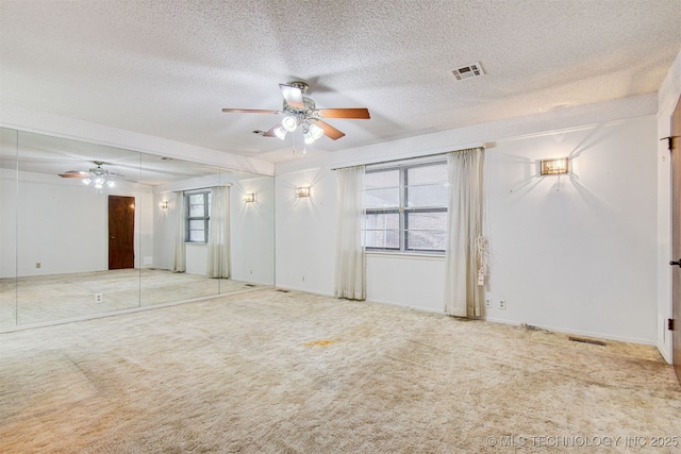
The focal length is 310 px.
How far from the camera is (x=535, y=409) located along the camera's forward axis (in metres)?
2.10

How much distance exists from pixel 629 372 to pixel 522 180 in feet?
7.40

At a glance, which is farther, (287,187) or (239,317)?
(287,187)

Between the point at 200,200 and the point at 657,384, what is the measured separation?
626 centimetres

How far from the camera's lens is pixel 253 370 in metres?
2.68

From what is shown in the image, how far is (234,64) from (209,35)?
1.29 feet

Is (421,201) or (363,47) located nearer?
(363,47)

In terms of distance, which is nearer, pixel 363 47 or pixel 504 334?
pixel 363 47

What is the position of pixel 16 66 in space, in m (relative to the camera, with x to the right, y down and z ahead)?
(-2.82, -1.40, 2.69)

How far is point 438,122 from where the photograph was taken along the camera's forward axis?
417cm

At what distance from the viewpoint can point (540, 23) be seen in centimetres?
215

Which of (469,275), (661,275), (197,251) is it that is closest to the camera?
(661,275)

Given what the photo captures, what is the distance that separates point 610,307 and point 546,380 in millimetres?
1632

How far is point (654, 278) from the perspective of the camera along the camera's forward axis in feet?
10.6

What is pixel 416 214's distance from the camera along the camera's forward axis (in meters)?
4.90

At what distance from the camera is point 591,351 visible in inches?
122

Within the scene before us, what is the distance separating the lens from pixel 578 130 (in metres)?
3.59

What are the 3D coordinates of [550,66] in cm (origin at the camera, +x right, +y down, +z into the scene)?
(185, -141, 271)

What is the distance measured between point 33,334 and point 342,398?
3784 mm

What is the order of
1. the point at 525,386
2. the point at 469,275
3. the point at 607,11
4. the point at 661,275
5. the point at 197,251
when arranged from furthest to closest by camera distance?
the point at 197,251 → the point at 469,275 → the point at 661,275 → the point at 525,386 → the point at 607,11

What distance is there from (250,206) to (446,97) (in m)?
4.37

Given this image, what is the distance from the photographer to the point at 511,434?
185 cm

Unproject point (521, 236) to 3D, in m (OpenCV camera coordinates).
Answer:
(2.31, 0.12, 3.93)
